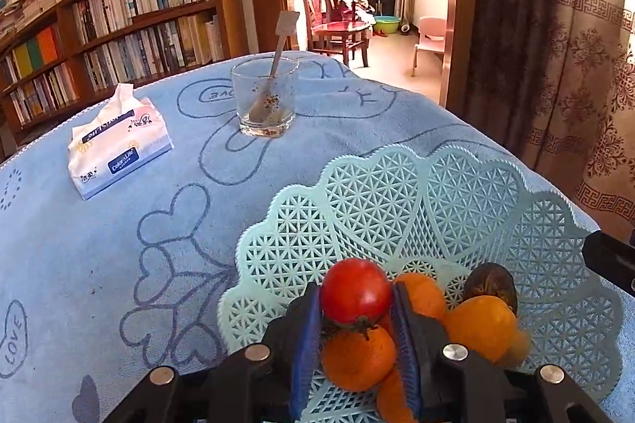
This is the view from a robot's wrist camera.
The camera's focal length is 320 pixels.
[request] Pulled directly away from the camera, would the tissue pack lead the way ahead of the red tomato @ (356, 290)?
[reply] yes
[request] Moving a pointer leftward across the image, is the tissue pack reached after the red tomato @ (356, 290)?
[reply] yes
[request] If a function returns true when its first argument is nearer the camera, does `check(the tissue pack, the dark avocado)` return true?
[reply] no
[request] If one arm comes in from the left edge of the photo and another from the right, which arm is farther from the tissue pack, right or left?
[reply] right
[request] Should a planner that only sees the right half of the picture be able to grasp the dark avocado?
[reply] yes
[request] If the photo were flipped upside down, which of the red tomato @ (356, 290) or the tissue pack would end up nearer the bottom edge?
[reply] the tissue pack
